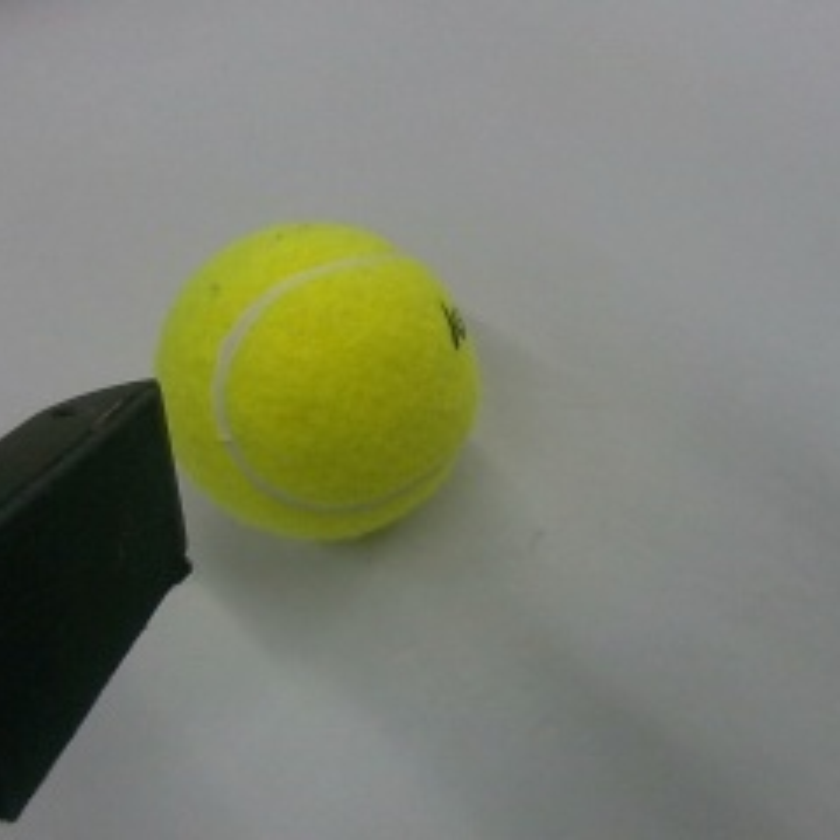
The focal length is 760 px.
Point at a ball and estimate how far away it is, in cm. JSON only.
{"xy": [320, 376], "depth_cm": 13.5}
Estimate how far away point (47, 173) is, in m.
0.265
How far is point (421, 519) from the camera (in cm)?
18.2
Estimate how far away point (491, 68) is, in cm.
30.3
